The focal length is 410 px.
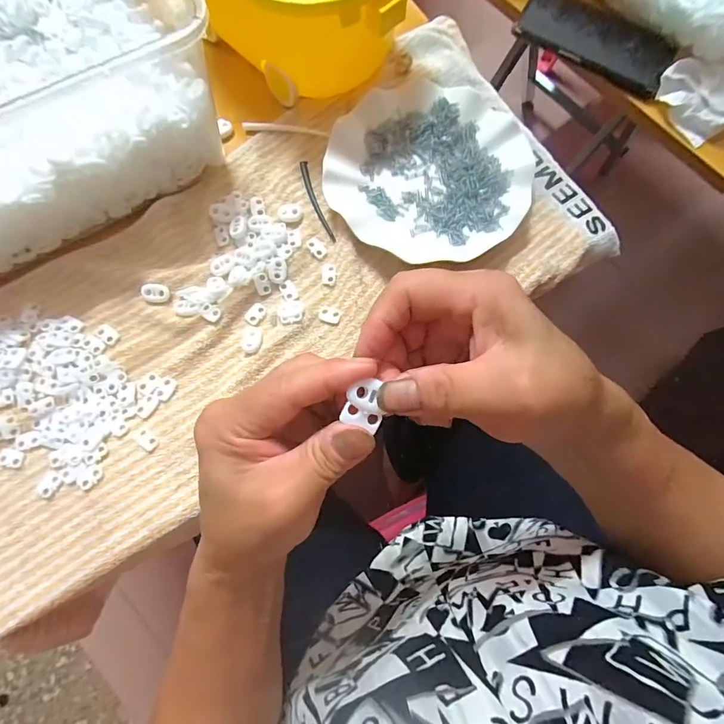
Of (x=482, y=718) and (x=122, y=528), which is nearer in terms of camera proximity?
(x=482, y=718)

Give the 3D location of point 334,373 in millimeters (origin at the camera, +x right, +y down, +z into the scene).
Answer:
(-12, 5, 177)

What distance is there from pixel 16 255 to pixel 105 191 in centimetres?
9.7

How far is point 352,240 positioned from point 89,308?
0.23 meters

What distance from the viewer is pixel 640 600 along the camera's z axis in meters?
0.22

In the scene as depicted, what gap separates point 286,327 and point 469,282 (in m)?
0.20

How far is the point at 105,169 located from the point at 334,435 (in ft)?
0.93

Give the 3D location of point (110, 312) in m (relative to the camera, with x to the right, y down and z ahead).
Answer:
(-0.217, -0.043, 0.355)

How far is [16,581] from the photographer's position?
0.30 meters

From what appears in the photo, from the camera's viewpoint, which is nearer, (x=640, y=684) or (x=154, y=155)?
(x=640, y=684)

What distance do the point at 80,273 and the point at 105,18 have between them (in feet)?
0.73

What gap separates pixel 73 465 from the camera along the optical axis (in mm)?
318

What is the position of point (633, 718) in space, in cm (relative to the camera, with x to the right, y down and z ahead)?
(10.6, 13.9, 16.0)

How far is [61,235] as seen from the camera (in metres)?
0.35

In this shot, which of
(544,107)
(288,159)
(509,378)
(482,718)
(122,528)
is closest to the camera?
(509,378)

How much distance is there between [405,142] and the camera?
0.39 meters

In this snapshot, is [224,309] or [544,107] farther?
[544,107]

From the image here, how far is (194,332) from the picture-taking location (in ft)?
1.13

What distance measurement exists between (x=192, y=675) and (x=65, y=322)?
28.4 centimetres

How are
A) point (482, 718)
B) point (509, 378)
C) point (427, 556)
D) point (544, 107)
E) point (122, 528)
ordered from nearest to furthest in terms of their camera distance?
point (509, 378) < point (482, 718) < point (122, 528) < point (427, 556) < point (544, 107)

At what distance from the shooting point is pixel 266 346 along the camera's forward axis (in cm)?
34.6

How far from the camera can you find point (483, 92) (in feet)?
1.37

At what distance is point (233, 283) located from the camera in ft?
1.16
